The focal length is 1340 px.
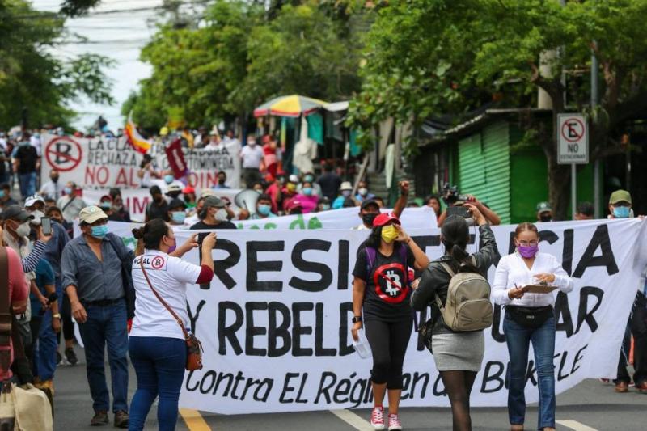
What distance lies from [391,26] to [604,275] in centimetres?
965

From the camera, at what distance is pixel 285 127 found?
1671 inches

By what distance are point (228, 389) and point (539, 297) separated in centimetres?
291

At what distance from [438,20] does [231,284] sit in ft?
32.2

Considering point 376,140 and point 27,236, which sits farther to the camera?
point 376,140

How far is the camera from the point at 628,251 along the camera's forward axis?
460 inches

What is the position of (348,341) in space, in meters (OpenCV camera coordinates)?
(0.22, 1.07, 11.40)

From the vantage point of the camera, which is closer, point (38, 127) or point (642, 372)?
point (642, 372)

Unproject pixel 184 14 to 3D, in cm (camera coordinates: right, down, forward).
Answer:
(-790, -1142, 7631)

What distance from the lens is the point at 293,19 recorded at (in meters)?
40.5

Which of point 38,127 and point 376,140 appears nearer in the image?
point 376,140

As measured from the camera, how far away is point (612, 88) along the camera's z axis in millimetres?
21312

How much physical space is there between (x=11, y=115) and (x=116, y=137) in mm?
44320

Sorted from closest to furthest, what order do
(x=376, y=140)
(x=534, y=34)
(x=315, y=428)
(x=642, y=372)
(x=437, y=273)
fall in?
1. (x=437, y=273)
2. (x=315, y=428)
3. (x=642, y=372)
4. (x=534, y=34)
5. (x=376, y=140)

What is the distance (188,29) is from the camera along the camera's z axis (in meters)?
67.9

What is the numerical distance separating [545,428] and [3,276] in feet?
13.1

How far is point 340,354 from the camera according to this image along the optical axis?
11.4m

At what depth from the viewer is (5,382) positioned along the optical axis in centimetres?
761

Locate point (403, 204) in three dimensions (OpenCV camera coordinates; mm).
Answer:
(830, -108, 13828)

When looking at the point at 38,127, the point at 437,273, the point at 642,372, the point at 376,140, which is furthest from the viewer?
the point at 38,127

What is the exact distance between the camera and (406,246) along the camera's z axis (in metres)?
10.3

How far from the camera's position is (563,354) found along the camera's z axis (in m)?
11.4

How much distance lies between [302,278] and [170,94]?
157ft
